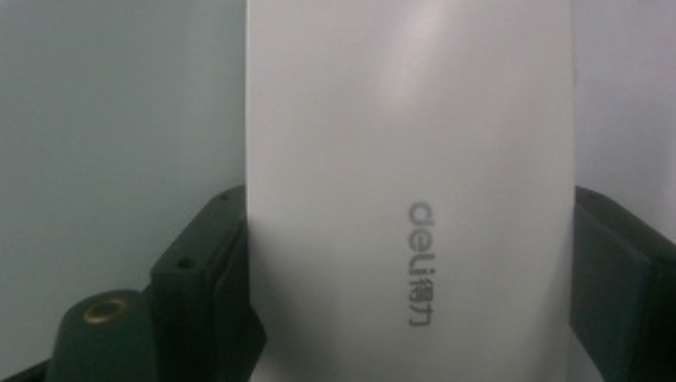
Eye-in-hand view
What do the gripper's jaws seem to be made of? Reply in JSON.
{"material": "plastic"}
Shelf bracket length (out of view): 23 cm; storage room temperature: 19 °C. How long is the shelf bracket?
The shelf bracket is 23 cm long.
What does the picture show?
A smooth, pale box-like object with printed lettering sits between the dark jaws of a gripper, against a plain greyish background.
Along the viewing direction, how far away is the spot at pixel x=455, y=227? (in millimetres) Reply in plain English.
Relative to the camera, the spot at pixel x=455, y=227 sits at a depth of 83 millimetres.
